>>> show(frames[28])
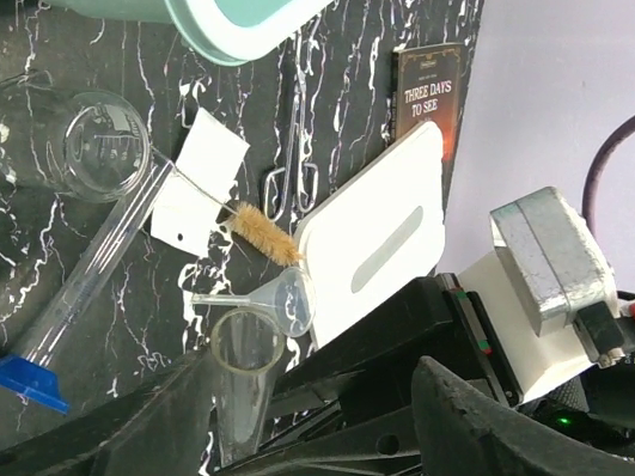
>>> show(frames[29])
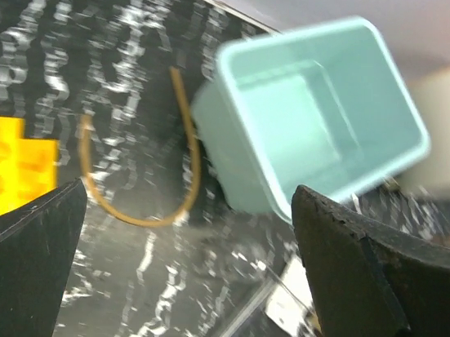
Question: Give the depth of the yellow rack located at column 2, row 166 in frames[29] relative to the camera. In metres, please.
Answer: 0.324 m

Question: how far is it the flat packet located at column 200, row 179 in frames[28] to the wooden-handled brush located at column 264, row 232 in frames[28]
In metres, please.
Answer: 0.078 m

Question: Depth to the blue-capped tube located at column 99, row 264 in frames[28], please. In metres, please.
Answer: 0.331 m

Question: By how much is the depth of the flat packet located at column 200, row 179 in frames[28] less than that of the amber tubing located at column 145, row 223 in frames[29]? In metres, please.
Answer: 0.068 m

